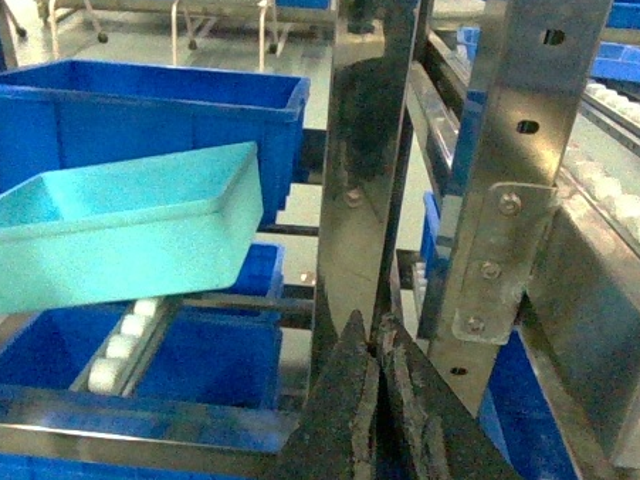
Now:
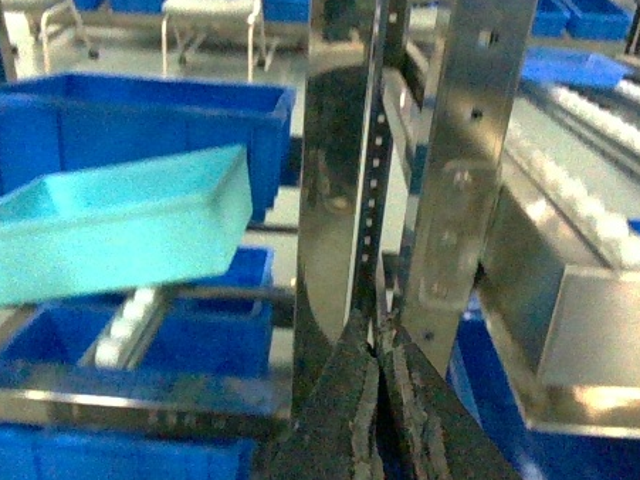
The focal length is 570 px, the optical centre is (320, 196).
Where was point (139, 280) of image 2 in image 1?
[140, 292]
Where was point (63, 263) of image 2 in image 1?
[58, 272]
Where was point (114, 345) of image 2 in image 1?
[110, 367]
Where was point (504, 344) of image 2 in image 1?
[556, 395]
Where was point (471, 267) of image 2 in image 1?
[515, 297]
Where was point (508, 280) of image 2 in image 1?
[565, 323]
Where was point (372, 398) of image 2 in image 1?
on the gripper
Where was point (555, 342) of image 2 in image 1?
[636, 418]
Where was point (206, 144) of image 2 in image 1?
[214, 140]
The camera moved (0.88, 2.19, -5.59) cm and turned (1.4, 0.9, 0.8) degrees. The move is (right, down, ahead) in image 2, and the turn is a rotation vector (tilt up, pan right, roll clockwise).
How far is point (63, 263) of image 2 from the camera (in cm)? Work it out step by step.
Same point in image 1: (58, 272)
Lens distortion: small
Without the rotation = (58, 272) rotated by (-1.4, -0.9, -0.8) degrees = (47, 291)
Disparity in y = 291 - 263 = 28 px
Pixels from centre = 291 - 196 = 95 px
Depth = (focal length * move down - pixels from centre * move ahead) / disparity = (570 * 2.19 - 95 * (-5.59)) / 28 = (1248.3 - (-531.05)) / 28 = 1779.35 / 28 = 63.5 cm
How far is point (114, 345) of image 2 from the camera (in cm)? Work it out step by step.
Same point in image 1: (110, 367)
Lens distortion: small
Without the rotation = (110, 367) rotated by (-1.4, -0.9, -0.8) degrees = (101, 386)
Disparity in y = 386 - 345 = 41 px
Pixels from centre = 386 - 196 = 190 px
Depth = (focal length * move down - pixels from centre * move ahead) / disparity = (570 * 2.19 - 190 * (-5.59)) / 41 = (1248.3 - (-1062.1)) / 41 = 2310.4 / 41 = 56.4 cm
